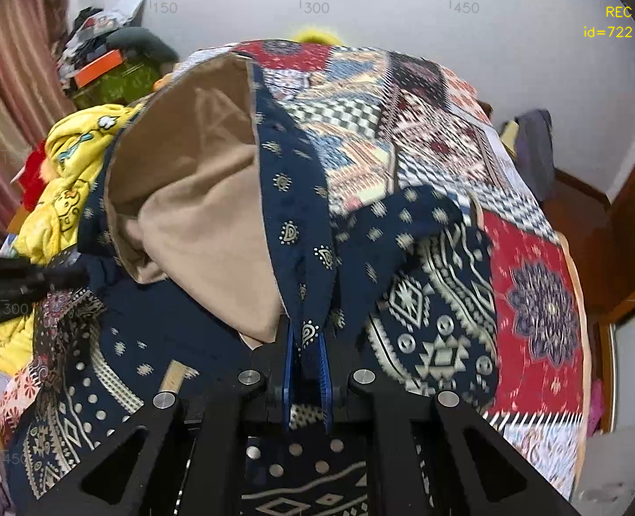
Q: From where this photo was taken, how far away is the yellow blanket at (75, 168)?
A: 328 mm
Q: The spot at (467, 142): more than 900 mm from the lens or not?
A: Nope
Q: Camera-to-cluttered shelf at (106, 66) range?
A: 804 mm
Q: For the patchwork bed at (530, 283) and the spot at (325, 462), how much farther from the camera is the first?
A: 75 mm
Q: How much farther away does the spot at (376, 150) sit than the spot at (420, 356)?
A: 137 mm
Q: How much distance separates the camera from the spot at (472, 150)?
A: 391 mm
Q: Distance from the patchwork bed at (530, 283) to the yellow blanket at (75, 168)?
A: 681 mm
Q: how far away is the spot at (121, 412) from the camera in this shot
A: 130 mm
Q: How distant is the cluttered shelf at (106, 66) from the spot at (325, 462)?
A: 1676 mm
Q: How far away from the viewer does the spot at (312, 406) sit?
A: 154 mm
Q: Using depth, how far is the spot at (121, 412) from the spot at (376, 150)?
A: 353 mm
